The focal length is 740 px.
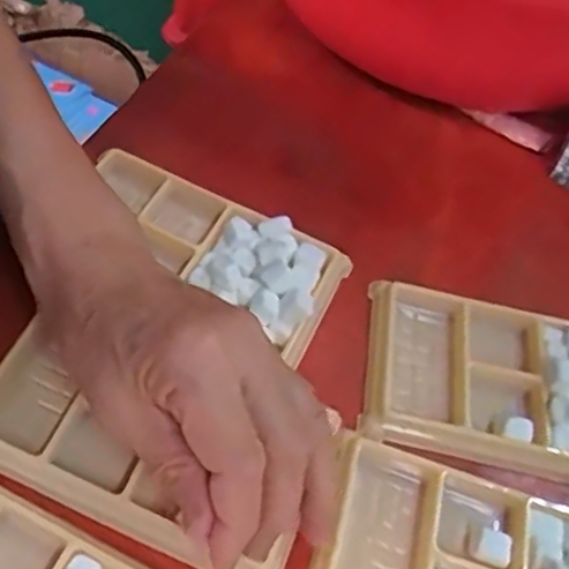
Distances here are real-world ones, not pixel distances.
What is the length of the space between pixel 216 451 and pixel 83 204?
12.0 centimetres

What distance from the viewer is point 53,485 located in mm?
277

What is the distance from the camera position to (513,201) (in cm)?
40.0

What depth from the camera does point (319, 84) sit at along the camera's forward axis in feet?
1.450

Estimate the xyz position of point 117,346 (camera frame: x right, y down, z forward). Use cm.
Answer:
(-5.7, 2.1, 25.1)

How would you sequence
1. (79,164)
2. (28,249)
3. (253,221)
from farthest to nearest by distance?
(253,221)
(79,164)
(28,249)

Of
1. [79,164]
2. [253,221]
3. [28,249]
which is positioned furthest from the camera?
[253,221]

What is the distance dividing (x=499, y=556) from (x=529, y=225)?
171 millimetres

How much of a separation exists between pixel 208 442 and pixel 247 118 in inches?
9.26

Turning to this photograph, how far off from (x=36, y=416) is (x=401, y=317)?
16.7 cm

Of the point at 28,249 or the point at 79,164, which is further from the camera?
the point at 79,164

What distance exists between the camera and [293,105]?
17.02 inches

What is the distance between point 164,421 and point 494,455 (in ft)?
0.464

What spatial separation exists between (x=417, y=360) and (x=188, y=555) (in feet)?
0.433

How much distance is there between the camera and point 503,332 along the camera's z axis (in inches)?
14.03

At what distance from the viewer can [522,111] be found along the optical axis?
0.419 m

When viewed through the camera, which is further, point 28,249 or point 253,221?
point 253,221

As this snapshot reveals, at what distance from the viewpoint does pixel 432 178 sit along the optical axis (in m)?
0.406

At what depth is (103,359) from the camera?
255 millimetres

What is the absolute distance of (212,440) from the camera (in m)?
0.239

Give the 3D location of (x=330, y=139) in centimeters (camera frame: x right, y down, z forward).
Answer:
(2.5, -8.3, 42.1)

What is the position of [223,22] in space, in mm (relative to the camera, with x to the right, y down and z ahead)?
(-39, -165, 455)

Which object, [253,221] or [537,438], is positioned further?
[253,221]
